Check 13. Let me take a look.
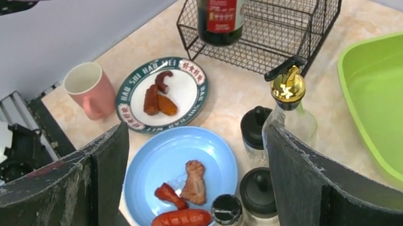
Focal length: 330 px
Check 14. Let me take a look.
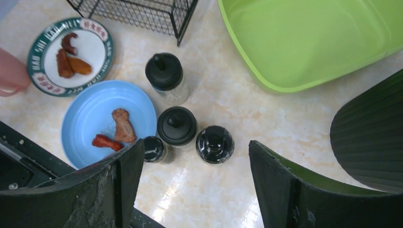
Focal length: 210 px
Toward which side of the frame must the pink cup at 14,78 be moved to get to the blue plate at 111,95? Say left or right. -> Right.
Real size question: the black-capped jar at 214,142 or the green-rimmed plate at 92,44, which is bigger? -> The green-rimmed plate.
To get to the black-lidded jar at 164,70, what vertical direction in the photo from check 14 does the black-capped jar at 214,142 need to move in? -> Up.
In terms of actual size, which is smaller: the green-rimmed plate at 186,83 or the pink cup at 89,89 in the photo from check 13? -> The pink cup.
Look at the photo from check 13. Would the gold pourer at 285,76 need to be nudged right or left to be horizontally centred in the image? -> Left.
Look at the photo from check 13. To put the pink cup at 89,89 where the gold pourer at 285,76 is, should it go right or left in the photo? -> Right.
